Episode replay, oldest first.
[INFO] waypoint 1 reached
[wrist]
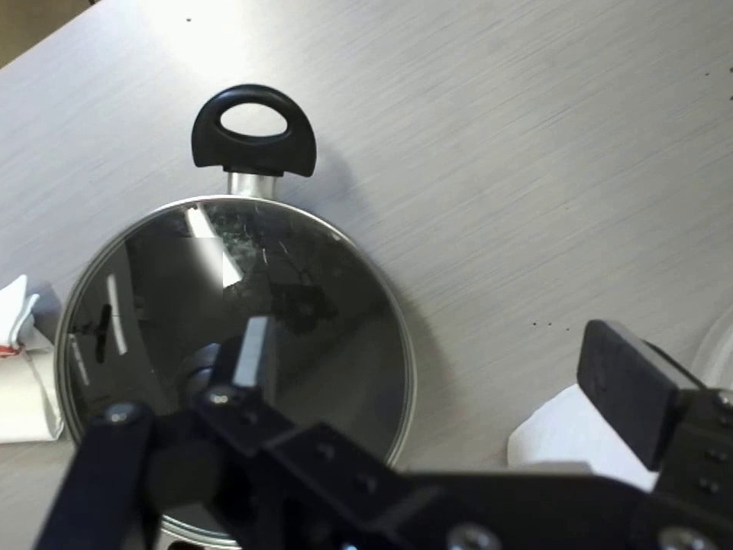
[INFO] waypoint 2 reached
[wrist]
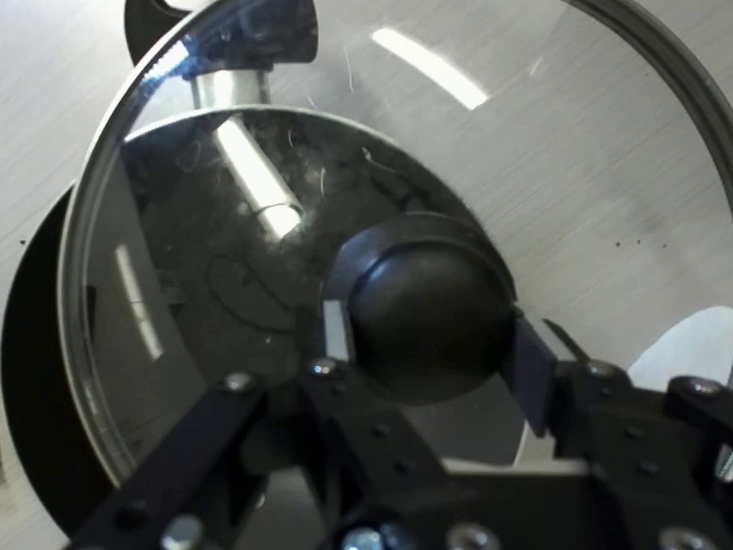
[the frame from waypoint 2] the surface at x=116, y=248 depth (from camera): 20 cm
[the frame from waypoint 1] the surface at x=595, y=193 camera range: 46 cm
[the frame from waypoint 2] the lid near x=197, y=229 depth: 19 cm
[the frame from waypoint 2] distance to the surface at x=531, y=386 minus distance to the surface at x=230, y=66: -5 cm
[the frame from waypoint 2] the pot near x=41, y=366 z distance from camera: 26 cm
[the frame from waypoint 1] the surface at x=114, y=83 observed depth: 45 cm
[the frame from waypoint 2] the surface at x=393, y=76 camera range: 33 cm
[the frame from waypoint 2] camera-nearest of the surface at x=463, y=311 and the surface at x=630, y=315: The surface at x=463, y=311
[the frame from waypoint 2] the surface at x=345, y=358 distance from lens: 13 cm
